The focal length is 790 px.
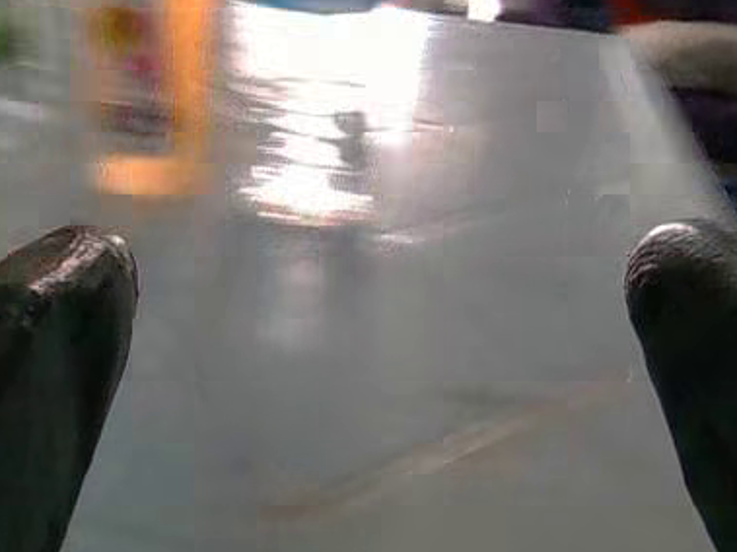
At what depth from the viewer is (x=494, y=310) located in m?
0.314

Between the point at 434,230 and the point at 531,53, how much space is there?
0.461 metres

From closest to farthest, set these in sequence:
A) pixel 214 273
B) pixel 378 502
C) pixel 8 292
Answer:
pixel 8 292
pixel 378 502
pixel 214 273

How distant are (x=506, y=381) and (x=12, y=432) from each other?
217 mm

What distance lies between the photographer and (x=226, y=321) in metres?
0.284

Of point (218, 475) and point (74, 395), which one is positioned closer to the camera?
point (74, 395)

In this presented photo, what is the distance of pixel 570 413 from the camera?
0.257 metres

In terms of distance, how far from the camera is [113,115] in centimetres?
33.3

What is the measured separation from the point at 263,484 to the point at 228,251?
0.449 ft

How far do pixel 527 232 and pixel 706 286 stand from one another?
302 millimetres

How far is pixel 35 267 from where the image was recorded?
0.080 m

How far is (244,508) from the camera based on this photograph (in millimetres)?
206

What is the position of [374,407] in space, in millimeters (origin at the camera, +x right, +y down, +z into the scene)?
(1, 41, 250)

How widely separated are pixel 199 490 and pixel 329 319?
9.8 cm

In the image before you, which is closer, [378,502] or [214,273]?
[378,502]

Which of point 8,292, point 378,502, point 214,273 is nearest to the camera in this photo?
point 8,292

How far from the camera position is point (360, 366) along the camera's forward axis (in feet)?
0.882

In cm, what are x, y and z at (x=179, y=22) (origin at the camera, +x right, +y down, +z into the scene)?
(-7.8, -10.5, 31.5)

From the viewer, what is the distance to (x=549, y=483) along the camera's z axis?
0.744 ft

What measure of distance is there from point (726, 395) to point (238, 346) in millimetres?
206

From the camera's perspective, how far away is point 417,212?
0.384 meters

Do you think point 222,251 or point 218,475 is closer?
point 218,475

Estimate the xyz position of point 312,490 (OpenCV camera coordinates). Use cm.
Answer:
(-1.5, 5.7, 21.5)
